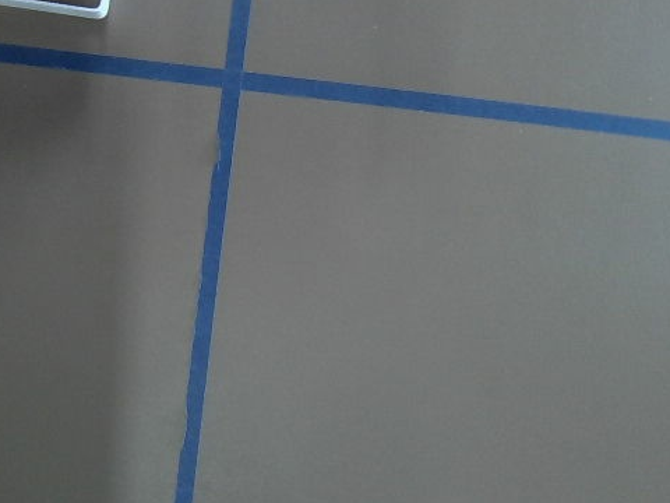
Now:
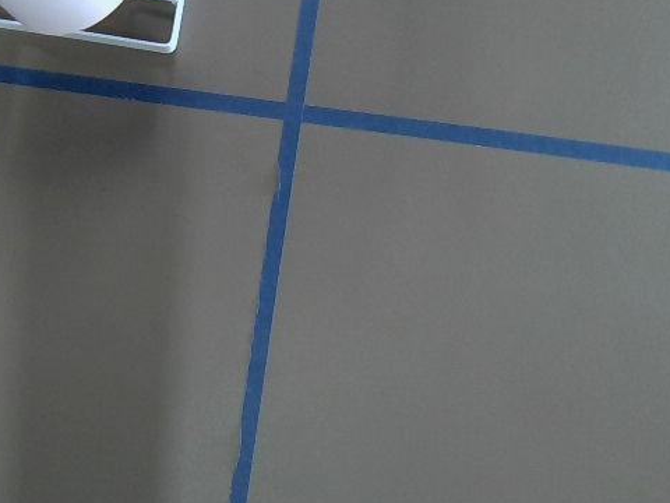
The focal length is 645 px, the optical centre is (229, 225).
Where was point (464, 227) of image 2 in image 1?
[408, 194]
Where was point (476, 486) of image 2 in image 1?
[425, 456]
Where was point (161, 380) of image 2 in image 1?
[103, 360]
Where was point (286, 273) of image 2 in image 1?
[229, 246]
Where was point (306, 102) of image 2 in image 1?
[245, 69]
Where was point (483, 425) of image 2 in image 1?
[431, 394]
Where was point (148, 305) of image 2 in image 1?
[87, 283]
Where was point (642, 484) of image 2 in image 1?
[588, 447]
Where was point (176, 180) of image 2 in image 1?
[112, 153]
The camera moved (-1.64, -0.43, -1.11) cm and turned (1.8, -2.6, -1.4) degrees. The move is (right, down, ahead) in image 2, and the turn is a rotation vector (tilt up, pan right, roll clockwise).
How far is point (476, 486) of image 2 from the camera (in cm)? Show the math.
In image 1: (425, 456)
Lens distortion: small
Corrected for the turn = (425, 456) rotated by (-1.8, 2.6, 1.4) degrees = (454, 488)
Shift in x = 454 - 476 = -22 px
Pixels from centre = 454 - 229 = 225 px
Depth = (focal length * move right - pixels from centre * move ahead) / shift = (645 * (-1.64) - 225 * (-1.11)) / (-22) = (-1057.8 - (-249.75)) / (-22) = -808.05 / (-22) = 36.7 cm
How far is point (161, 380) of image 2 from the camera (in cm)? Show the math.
In image 1: (103, 360)
Lens distortion: small
Corrected for the turn = (103, 360) rotated by (-1.8, 2.6, 1.4) degrees = (129, 377)
Shift in x = 129 - 161 = -32 px
Pixels from centre = 129 - 229 = -100 px
Depth = (focal length * move right - pixels from centre * move ahead) / shift = (645 * (-1.64) - (-100) * (-1.11)) / (-32) = (-1057.8 - 111) / (-32) = -1168.8 / (-32) = 36.5 cm
